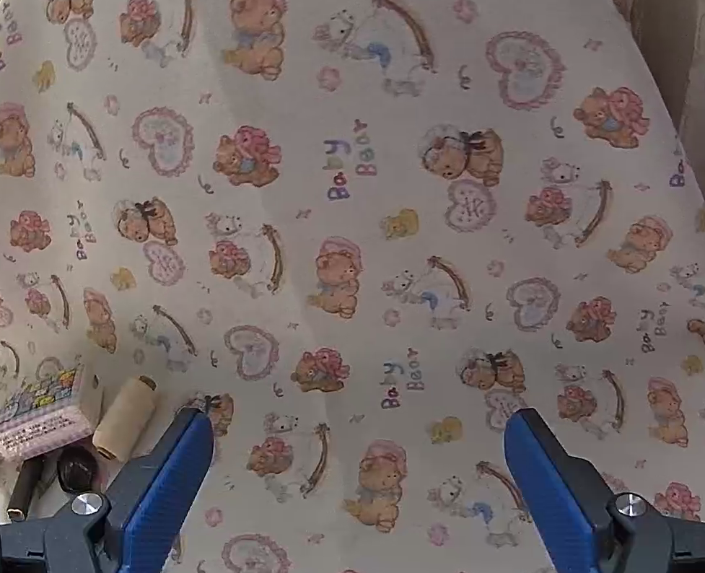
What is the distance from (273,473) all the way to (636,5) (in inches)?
18.81

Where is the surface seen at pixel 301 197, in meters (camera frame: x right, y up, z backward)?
(-0.025, 0.043, -0.208)

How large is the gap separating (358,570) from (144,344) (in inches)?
7.64

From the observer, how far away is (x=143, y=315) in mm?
260

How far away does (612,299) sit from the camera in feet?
0.778

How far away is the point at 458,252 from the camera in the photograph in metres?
0.226

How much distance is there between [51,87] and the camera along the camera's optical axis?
184 millimetres

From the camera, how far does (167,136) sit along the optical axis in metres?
0.194

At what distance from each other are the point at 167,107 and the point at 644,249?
0.839 ft

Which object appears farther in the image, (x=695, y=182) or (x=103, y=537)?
(x=695, y=182)

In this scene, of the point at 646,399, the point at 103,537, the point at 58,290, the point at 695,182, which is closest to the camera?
the point at 103,537

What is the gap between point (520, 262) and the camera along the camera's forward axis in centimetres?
22.7

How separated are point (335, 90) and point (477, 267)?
0.384 ft

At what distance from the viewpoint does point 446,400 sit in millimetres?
233

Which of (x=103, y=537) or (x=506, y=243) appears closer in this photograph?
(x=103, y=537)

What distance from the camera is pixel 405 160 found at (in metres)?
0.197

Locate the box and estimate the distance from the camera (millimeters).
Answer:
(45, 410), 203 millimeters

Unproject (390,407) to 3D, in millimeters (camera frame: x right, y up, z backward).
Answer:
(20, -66, -235)
